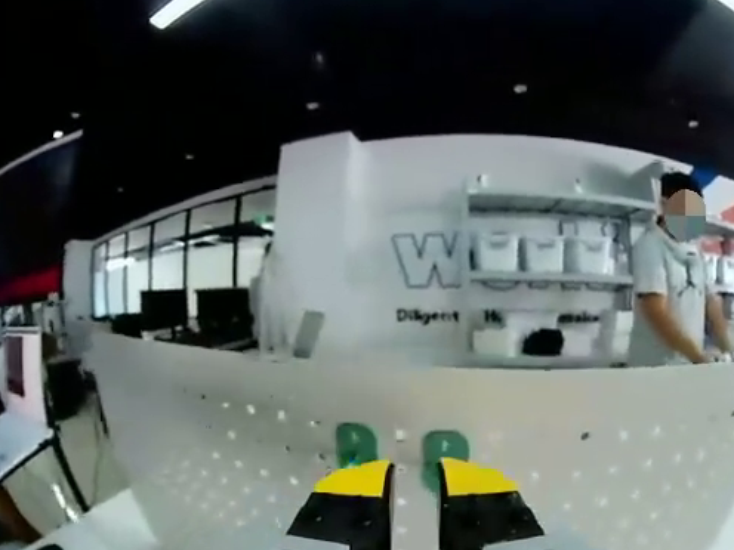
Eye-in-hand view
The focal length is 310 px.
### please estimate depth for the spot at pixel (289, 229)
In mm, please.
About 2800mm from the camera.

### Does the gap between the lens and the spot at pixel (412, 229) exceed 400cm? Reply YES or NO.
NO

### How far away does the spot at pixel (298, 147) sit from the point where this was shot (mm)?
The depth is 2842mm.

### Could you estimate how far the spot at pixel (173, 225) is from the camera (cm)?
That's 424.6cm.

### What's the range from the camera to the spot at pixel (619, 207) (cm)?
179.3cm from the camera.

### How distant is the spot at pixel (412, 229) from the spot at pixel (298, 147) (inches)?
54.6in

